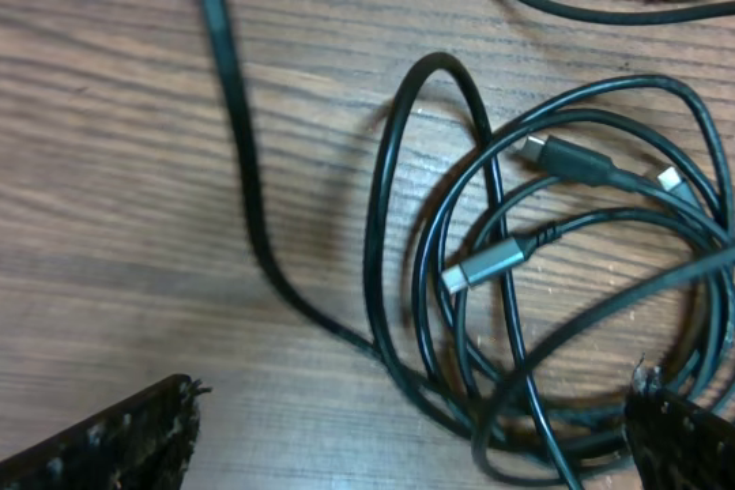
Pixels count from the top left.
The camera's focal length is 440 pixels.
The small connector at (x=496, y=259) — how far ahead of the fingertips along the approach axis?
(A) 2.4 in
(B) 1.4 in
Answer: (A)
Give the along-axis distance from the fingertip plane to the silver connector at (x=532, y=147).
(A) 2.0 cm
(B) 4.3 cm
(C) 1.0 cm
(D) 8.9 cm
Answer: (D)
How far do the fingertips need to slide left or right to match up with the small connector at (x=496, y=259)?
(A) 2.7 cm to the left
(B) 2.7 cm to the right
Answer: (B)
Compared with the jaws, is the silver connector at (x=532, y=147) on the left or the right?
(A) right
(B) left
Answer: (A)
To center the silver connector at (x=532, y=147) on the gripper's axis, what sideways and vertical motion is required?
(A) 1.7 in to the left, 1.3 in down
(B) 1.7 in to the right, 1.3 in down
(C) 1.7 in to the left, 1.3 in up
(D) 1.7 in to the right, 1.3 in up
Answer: (D)
